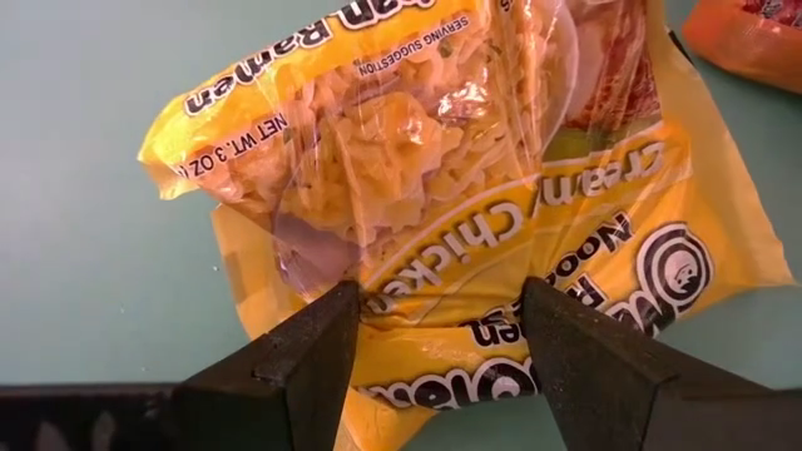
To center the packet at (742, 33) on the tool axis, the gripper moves 0.084 metres to the right and 0.069 metres up.
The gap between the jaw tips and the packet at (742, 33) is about 0.112 metres.
